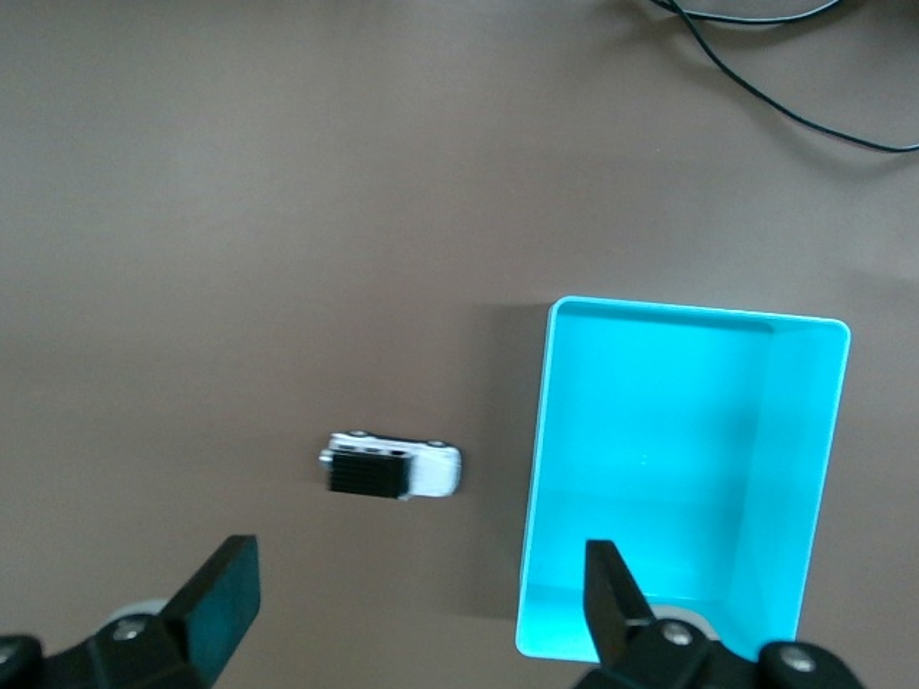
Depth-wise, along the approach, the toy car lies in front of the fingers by 37 cm.
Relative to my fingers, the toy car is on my left.
